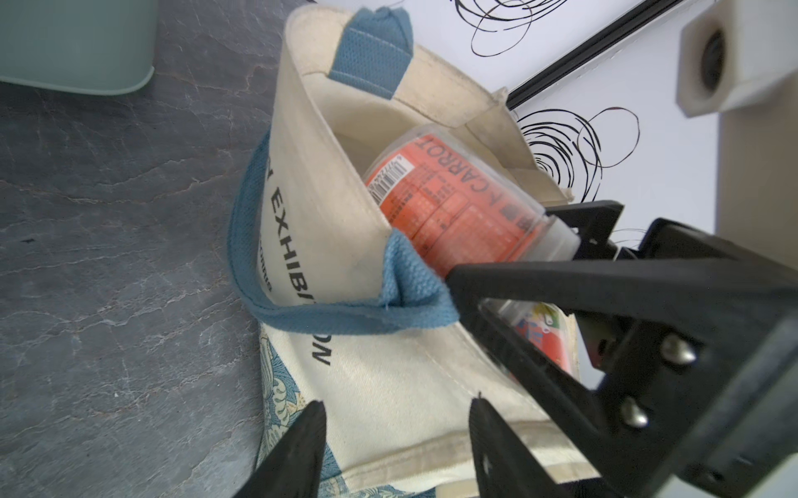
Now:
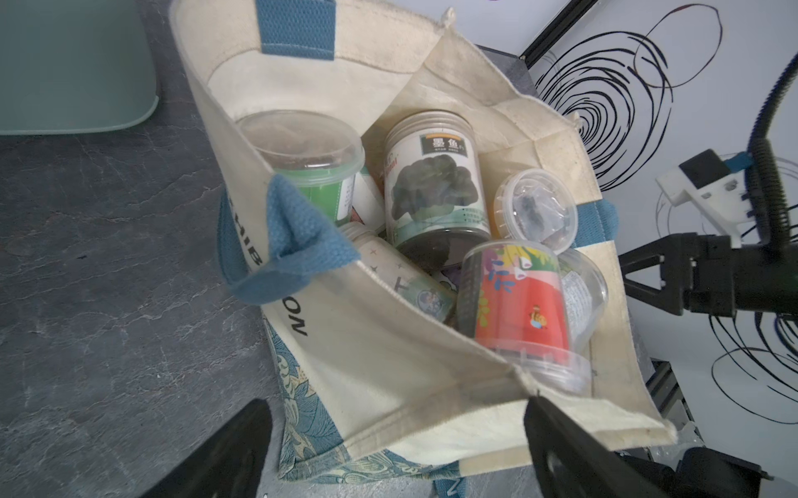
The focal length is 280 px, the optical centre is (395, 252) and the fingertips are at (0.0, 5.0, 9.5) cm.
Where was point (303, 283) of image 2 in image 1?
[392, 331]
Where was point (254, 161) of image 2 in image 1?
[366, 206]
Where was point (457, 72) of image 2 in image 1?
[492, 137]
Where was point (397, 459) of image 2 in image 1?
[387, 488]
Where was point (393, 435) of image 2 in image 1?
[410, 469]
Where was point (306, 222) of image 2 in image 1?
[425, 283]
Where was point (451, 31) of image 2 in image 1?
[502, 107]
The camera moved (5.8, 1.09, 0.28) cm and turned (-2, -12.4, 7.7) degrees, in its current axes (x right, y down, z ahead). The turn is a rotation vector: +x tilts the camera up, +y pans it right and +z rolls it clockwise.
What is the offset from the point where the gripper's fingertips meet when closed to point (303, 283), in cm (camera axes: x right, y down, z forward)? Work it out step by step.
In image 1: (392, 331)
Lens distortion: small
Corrected for the turn = (392, 331) rotated by (2, 12.4, -7.7) degrees = (463, 318)
Disparity in x = 463 - 303 = 160 px
Pixels from centre = 463 - 395 = 68 px
Depth = (focal length * move right - pixels from centre * move ahead) / disparity = (280 * 5.8 - 68 * 0.28) / 160 = (1624 - 19.04) / 160 = 1604.96 / 160 = 10.0 cm
Right of the camera = (x - centre x) * depth / focal length = (303 - 395) * 10.0 / 280 = -3.3 cm
Down from the camera = (y - centre y) * depth / focal length = (283 - 252) * 10.0 / 280 = 1.1 cm
Offset = (right, down, depth) - fingertips = (-3.3, 1.1, 10.0) - (0.0, 5.0, 9.5) = (-3.3, -3.9, 0.5) cm
Would the fingertips close on that exact spot? no
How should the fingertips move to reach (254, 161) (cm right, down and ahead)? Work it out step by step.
In image 1: (366, 206)
Lens distortion: small
Corrected for the turn = (366, 206) rotated by (2, 12.4, -7.7) degrees = (420, 196)
Disparity in x = 420 - 254 = 166 px
Pixels from centre = 420 - 395 = 25 px
Depth = (focal length * move right - pixels from centre * move ahead) / disparity = (280 * 5.8 - 25 * 0.28) / 166 = (1624 - 7) / 166 = 1617 / 166 = 9.7 cm
Right of the camera ≈ -4.9 cm
Down from the camera ≈ -3.0 cm
Offset = (right, down, depth) - fingertips = (-4.9, -3.0, 9.7) - (0.0, 5.0, 9.5) = (-4.9, -8.0, 0.2) cm
Would the fingertips close on that exact spot? no
